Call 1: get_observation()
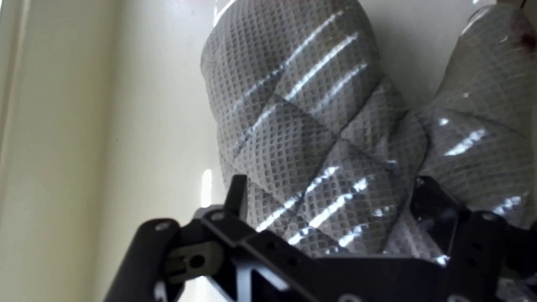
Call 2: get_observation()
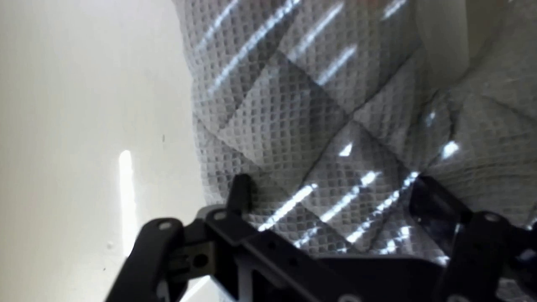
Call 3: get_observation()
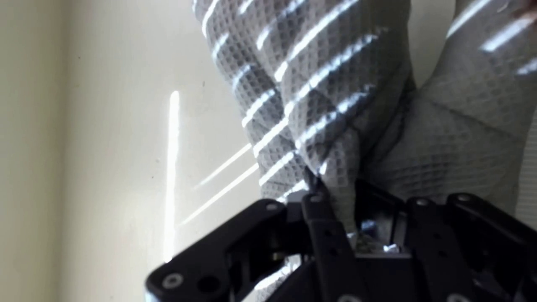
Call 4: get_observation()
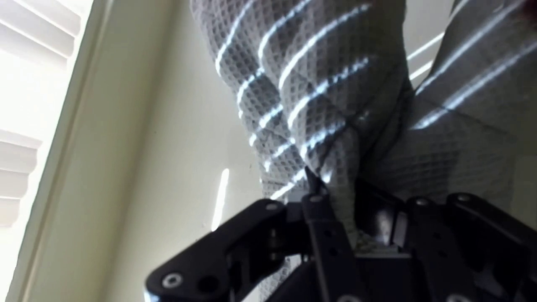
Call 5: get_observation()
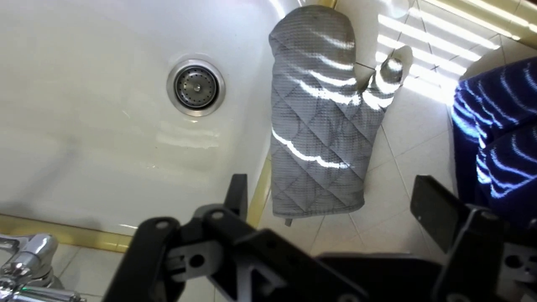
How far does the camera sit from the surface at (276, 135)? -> 0.447 meters
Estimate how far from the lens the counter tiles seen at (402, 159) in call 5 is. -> 0.519 meters
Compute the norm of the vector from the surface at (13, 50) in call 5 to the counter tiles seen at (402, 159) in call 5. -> 0.711 meters
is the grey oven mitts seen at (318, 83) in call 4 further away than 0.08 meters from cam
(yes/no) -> Yes
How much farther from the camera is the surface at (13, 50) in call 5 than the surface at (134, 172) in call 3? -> 0.280 meters
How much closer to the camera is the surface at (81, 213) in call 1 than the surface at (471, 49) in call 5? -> 0.188 meters
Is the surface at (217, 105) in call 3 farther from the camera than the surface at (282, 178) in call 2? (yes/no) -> Yes
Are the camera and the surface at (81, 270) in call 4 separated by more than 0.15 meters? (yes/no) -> Yes
